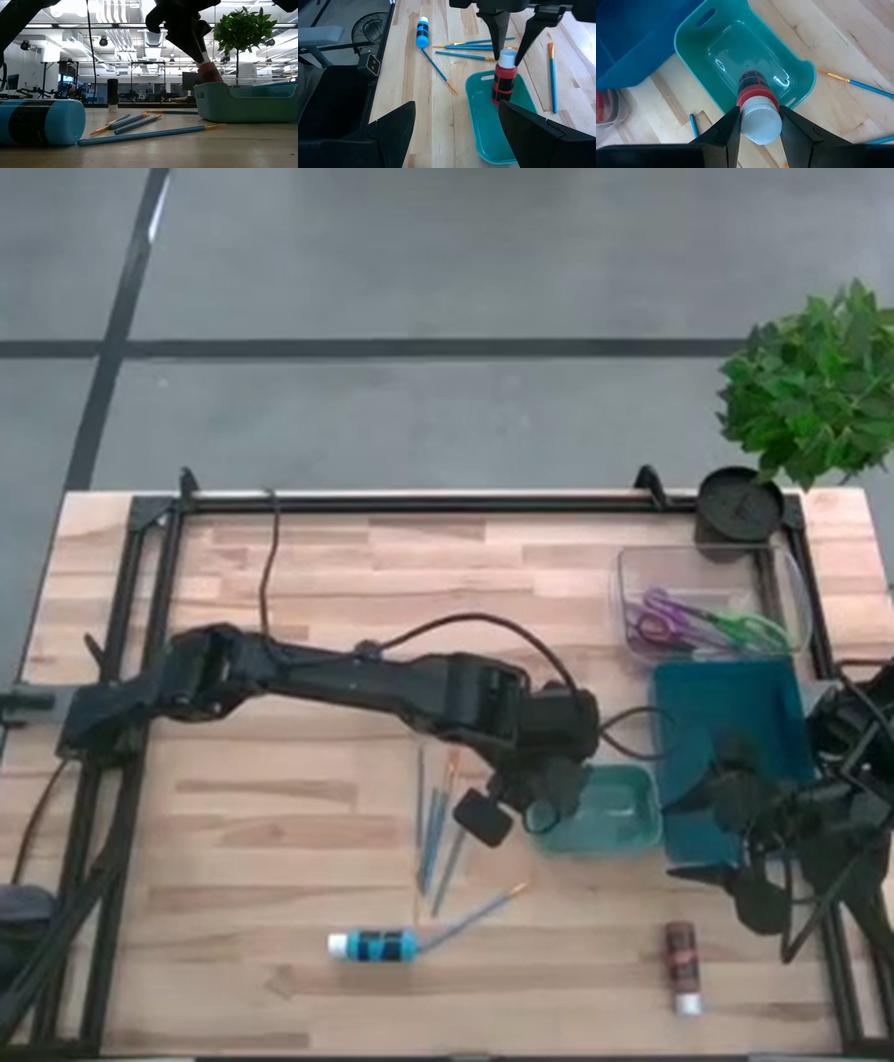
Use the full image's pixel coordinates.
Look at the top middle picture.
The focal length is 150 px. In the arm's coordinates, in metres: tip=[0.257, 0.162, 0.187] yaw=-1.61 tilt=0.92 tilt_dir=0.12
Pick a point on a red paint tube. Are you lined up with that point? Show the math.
Red paint tube: at (504, 81)
Where the gripper would land if it went straight down: (473, 149)
Offset right in the image ≈ 0.059 m
Offset up in the image ≈ 0.084 m
Image right, in the arm's axes = (cos(yaw), sin(yaw)) = (cos(-1.61), sin(-1.61)) = (-0.039, -0.999)
Image up, in the arm's axes = (-sin(yaw), cos(yaw)) = (0.999, -0.039)
Move = offset right · image right + offset up · image up = 0.059 · (-0.039, -0.999) + 0.084 · (0.999, -0.039) = (0.082, -0.062) m
Goal = tip + move = (0.257, 0.162) + (0.082, -0.062) = (0.339, 0.100) m
Length of the move = √(0.082² + (-0.062)²) = 0.103 m
Lined up (within 0.02 m)? 0.103 ≥ 0.02, so no
